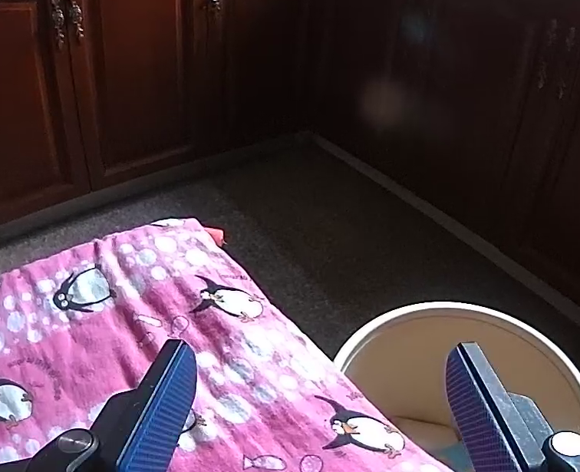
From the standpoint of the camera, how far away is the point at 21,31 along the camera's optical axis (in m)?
0.946

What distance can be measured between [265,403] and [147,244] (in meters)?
0.191

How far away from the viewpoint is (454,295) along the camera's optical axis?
1.125 m

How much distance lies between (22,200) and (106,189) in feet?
0.858

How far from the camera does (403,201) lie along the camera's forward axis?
144.8 cm

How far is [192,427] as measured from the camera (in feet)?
0.879

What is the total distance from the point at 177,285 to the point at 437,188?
1.078 m

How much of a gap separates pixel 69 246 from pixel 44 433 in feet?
3.591

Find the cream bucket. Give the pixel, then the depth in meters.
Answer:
(572, 387), 0.395 meters

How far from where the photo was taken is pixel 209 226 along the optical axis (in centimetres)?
133.8

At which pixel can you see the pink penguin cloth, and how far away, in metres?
[35, 380], 0.287 metres

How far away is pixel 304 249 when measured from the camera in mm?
1265

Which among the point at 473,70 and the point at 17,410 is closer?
the point at 17,410

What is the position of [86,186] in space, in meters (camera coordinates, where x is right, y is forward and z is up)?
(-0.599, 1.295, 0.143)

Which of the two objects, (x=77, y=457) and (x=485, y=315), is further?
(x=485, y=315)

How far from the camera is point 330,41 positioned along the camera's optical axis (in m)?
1.451

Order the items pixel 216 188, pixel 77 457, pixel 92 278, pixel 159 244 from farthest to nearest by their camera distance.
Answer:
1. pixel 216 188
2. pixel 159 244
3. pixel 92 278
4. pixel 77 457

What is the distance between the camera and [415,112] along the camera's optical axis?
127.0 centimetres

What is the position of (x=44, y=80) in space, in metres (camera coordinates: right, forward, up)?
(-0.637, 1.053, 0.397)
